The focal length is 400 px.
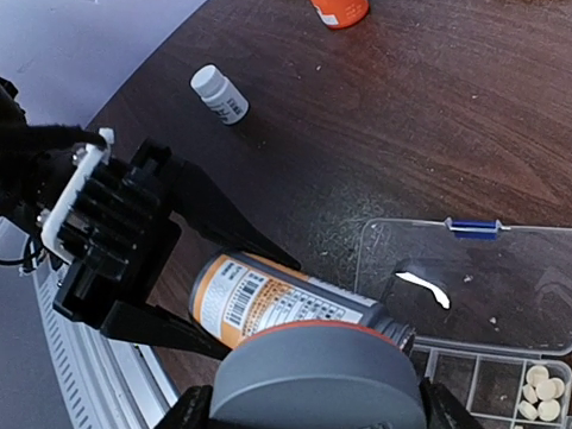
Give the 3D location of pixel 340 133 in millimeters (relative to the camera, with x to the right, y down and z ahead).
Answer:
(44, -66, 321)

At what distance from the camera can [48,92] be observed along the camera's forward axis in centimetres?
59.0

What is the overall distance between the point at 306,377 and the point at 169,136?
1.383ft

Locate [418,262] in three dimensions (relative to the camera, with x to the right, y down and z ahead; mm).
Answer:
(80, 30, 237)

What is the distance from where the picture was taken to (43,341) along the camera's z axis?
39.6 centimetres

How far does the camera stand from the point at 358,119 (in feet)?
1.042

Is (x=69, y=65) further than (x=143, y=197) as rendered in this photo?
Yes

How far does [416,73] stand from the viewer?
1.016 ft

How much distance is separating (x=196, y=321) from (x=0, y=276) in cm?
54.3

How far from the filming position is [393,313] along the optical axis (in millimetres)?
231

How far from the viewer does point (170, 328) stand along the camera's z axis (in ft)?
0.596

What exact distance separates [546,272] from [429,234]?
0.077 metres

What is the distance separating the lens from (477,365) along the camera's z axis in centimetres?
19.0

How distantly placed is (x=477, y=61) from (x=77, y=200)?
302 mm

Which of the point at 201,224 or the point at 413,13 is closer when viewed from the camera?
the point at 201,224

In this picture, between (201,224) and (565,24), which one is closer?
(201,224)

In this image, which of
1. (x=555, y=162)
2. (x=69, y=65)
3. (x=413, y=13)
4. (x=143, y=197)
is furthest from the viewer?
(x=69, y=65)

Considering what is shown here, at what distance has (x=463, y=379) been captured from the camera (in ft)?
0.626

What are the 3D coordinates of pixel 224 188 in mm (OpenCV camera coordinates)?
(-55, -23, 359)

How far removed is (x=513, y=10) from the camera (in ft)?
0.944

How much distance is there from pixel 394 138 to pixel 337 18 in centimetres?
16.9

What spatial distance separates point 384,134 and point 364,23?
0.157m

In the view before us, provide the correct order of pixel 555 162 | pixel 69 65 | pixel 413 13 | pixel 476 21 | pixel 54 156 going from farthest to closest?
pixel 69 65
pixel 413 13
pixel 476 21
pixel 555 162
pixel 54 156
